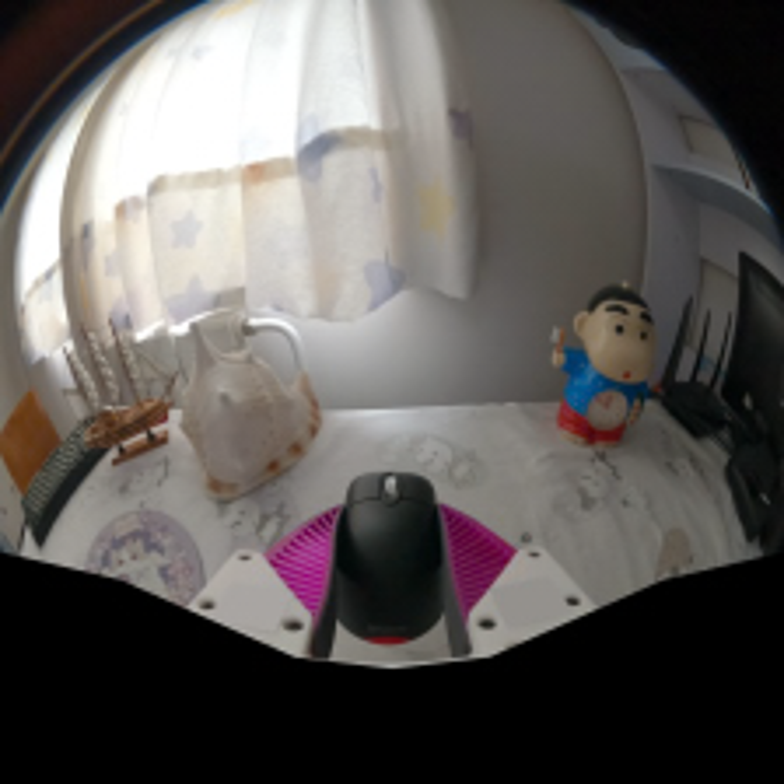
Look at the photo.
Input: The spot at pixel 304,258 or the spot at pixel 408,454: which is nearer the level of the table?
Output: the spot at pixel 408,454
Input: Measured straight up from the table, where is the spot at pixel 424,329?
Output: 36 millimetres
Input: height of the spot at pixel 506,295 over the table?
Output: 115 millimetres
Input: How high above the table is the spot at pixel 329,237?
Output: 249 millimetres
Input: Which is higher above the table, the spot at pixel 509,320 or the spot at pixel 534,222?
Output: the spot at pixel 534,222
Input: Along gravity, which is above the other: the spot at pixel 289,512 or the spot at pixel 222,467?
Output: the spot at pixel 222,467
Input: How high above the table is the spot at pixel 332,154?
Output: 389 millimetres
